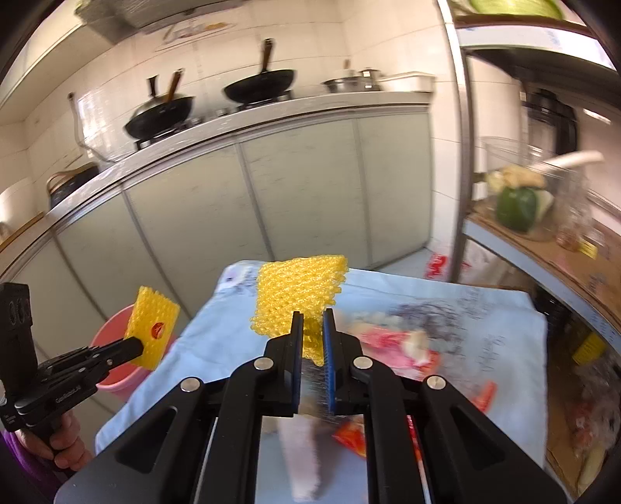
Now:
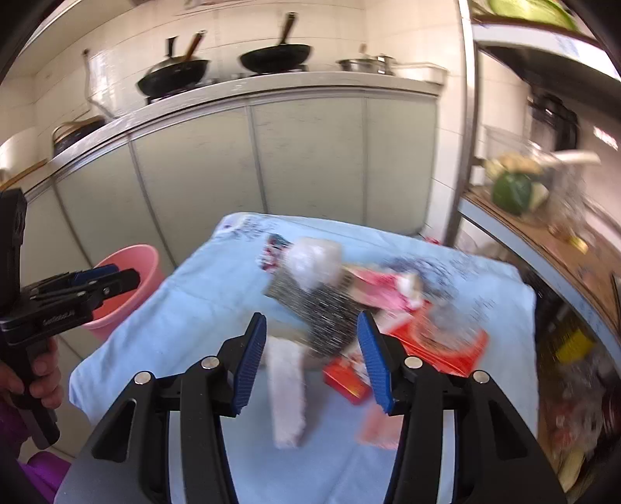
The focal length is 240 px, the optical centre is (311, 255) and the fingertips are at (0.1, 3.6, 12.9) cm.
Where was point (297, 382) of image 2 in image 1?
[310, 450]
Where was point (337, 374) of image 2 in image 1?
[347, 437]
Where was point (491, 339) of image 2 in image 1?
[501, 380]
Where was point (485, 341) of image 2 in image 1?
[495, 384]
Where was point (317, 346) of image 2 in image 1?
[325, 415]
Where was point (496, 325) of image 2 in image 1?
[507, 362]
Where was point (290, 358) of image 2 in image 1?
[300, 431]
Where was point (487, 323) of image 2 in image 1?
[497, 361]
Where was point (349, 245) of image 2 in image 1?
[352, 294]
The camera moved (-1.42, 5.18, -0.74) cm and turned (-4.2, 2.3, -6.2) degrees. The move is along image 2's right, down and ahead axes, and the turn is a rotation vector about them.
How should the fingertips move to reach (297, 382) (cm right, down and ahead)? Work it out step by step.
Match in image 1: (310, 450)
Lens distortion: too large to triangulate
Depth by eye ≈ 17.3 cm
Right of the camera ≈ -1.1 cm
Down from the camera ≈ 10.2 cm
From the fingertips = (right, down, depth) - fingertips = (-1.1, 10.2, 17.3) - (0.1, 3.6, 12.9) = (-1.2, 6.6, 4.4) cm
Would the fingertips close on that exact spot? no
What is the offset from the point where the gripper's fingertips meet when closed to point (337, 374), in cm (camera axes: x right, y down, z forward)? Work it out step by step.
Match in image 1: (347, 437)
Lens distortion: too large to triangulate
Depth by eye ≈ 18.6 cm
Right of the camera ≈ 2.2 cm
Down from the camera ≈ 10.1 cm
From the fingertips = (right, down, depth) - fingertips = (2.2, 10.1, 18.6) - (0.1, 3.6, 12.9) = (2.1, 6.5, 5.7) cm
Would the fingertips close on that exact spot? no
